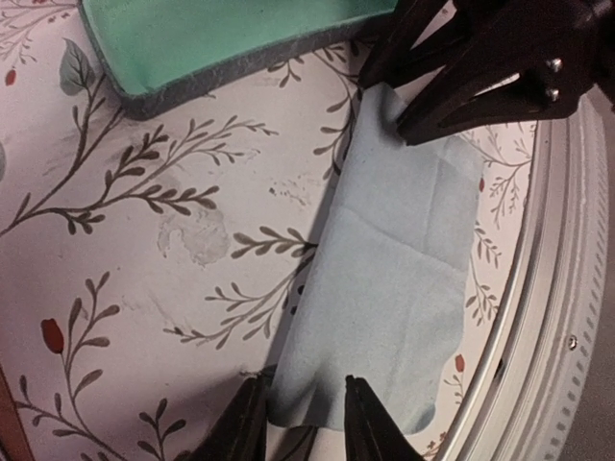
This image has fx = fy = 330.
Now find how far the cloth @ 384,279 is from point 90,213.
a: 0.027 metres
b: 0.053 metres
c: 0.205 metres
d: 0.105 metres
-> d
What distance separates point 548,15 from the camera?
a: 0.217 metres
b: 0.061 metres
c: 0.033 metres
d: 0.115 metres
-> b
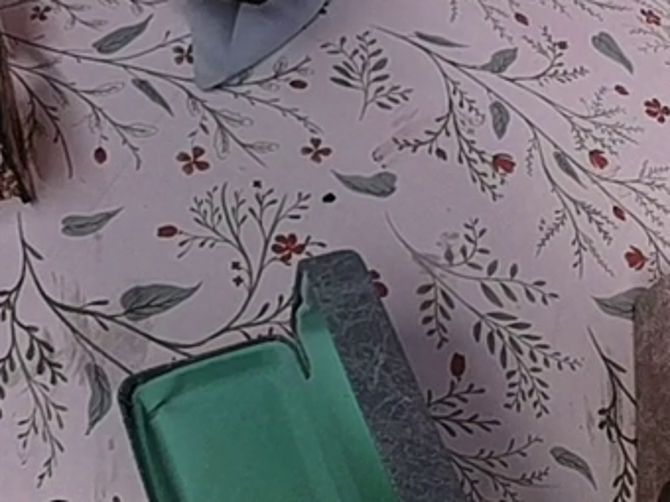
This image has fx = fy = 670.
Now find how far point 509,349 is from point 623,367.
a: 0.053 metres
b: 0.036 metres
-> a
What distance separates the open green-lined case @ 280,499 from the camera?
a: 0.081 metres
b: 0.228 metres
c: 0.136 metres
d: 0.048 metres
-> b
